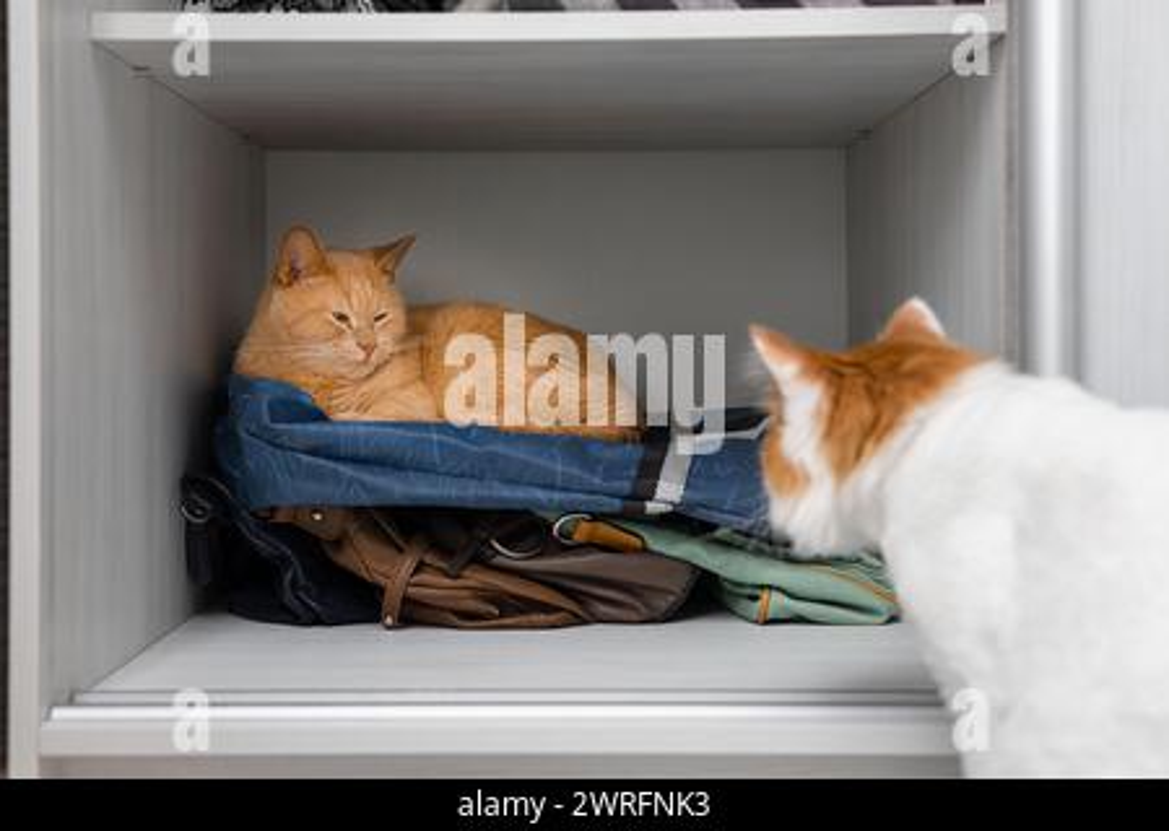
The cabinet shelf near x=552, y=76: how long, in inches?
27.5 inches.
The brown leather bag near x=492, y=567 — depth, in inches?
60.7 inches.
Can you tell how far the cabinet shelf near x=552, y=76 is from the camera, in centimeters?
145.9 centimeters.
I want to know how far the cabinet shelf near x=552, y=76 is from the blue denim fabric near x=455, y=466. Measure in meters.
0.321 meters.
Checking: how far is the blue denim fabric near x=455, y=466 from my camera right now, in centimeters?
150.3 centimeters.
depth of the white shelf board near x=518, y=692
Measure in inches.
51.9 inches.
